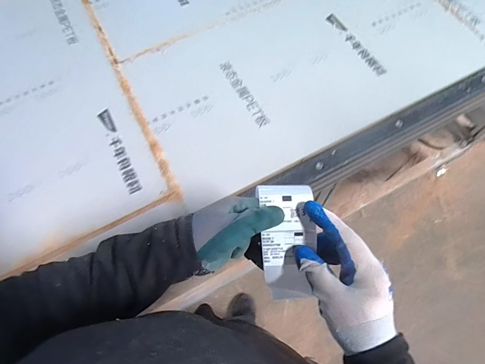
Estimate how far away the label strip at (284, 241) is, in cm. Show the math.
Endpoints: (283, 185), (294, 298)
True span ~ 13.0 cm
Span in pixels = sqrt((294 - 283)**2 + (298 - 185)**2) = 114 px
Focal length ~ 320 px
Distance = focal length * true span / span in pixels = 320 * 13.0 / 114 = 36.5 cm
